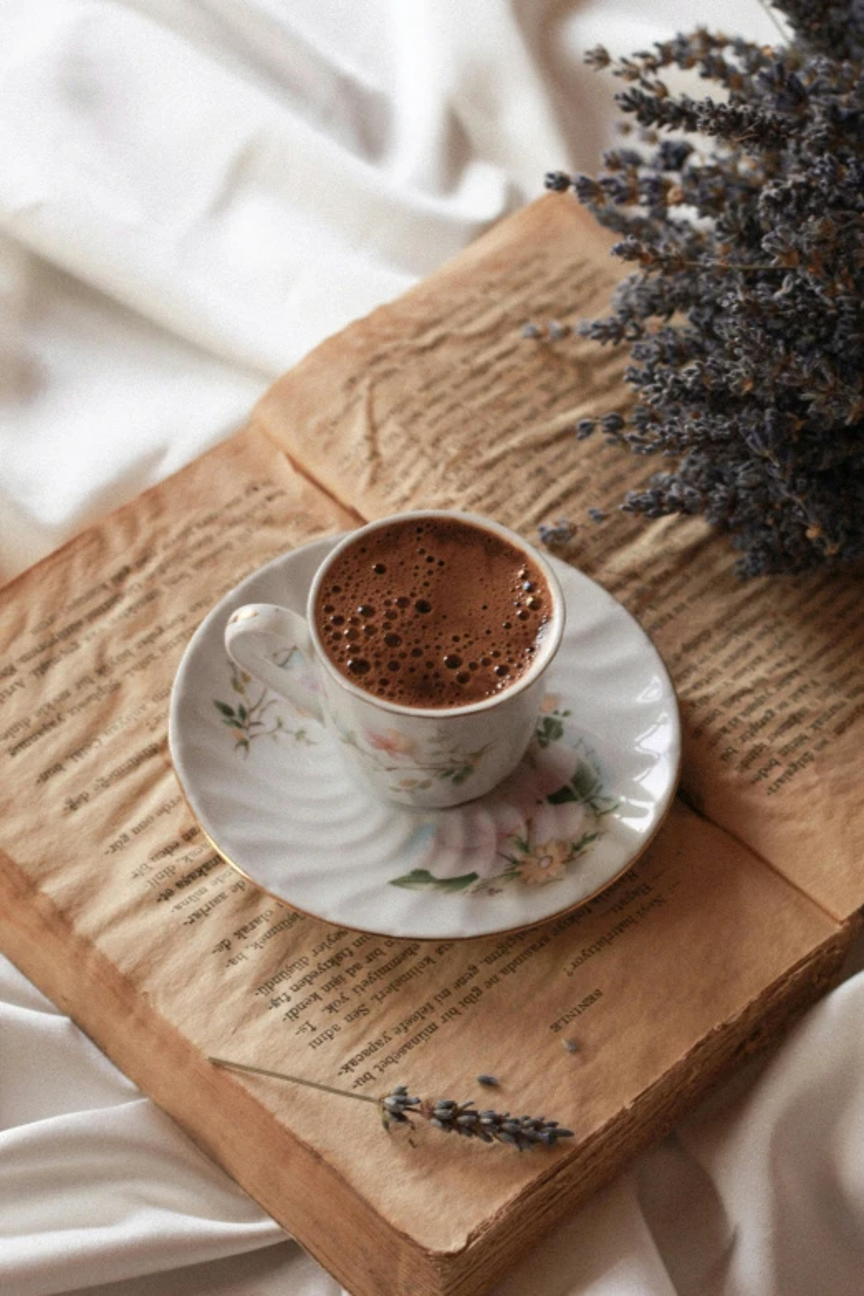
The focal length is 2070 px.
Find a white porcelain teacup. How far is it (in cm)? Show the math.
Pixel: (388, 722)
Opposite edges: (229, 626), (530, 735)
Apparent size = √((530 − 229)² + (735 − 626)²) = 320 px
Actual size ≈ 7.4 cm
Distance = focal length × actual size ÷ apparent size = 2070 × 7.4 ÷ 320 = 47.9 cm
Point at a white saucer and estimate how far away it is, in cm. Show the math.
Pixel: (442, 849)
Opposite edges: (184, 780), (676, 780)
Apparent size = 676 − 184 = 492 px
Actual size ≈ 11.7 cm
Distance = focal length × actual size ÷ apparent size = 2070 × 11.7 ÷ 492 = 49.2 cm
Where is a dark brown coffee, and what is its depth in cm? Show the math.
Pixel: (432, 613)
Opposite edges: (315, 613), (550, 613)
Apparent size = 550 − 315 = 235 px
Actual size ≈ 5.4 cm
Distance = focal length × actual size ÷ apparent size = 2070 × 5.4 ÷ 235 = 47.6 cm
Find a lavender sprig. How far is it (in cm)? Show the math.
Pixel: (437, 1111)
Opposite edges: (209, 1058), (570, 1137)
Apparent size = √((570 − 209)² + (1137 − 1058)²) = 370 px
Actual size ≈ 8.1 cm
Distance = focal length × actual size ÷ apparent size = 2070 × 8.1 ÷ 370 = 45.3 cm
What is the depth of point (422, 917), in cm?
47.1
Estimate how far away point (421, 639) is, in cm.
47.3
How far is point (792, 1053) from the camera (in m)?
0.49
